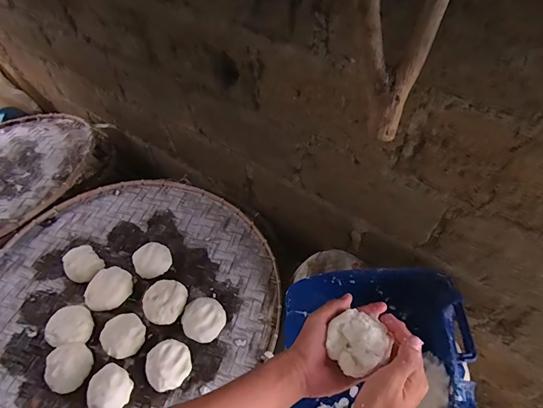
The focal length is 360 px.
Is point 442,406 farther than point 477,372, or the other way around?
point 477,372

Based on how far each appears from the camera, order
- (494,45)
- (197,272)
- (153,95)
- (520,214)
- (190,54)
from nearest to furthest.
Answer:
1. (494,45)
2. (520,214)
3. (190,54)
4. (197,272)
5. (153,95)

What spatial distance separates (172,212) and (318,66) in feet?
1.951

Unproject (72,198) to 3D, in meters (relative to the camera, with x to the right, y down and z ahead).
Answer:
(-0.557, -0.017, 0.987)

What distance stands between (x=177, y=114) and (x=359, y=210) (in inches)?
21.63

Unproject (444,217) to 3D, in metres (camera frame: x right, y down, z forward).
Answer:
(0.307, 0.023, 0.657)

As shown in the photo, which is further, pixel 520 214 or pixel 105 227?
pixel 105 227

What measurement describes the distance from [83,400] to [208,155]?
655mm

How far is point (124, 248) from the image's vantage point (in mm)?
928

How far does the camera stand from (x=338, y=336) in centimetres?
47.6

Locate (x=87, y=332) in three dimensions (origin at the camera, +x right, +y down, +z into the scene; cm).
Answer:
(-40.1, 27.9, 77.2)

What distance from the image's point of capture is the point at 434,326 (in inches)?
30.54

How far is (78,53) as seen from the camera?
108.7 cm

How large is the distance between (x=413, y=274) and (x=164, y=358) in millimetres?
544

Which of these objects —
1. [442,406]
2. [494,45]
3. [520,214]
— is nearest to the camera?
[494,45]

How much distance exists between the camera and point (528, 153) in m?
0.492

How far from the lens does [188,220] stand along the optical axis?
3.247ft

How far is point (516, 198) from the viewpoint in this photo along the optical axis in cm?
55.3

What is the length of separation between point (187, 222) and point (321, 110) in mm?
509

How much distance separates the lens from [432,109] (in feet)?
1.746

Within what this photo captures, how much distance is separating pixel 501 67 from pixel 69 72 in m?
1.272

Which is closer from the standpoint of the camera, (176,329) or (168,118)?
(176,329)

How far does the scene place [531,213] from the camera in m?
0.552
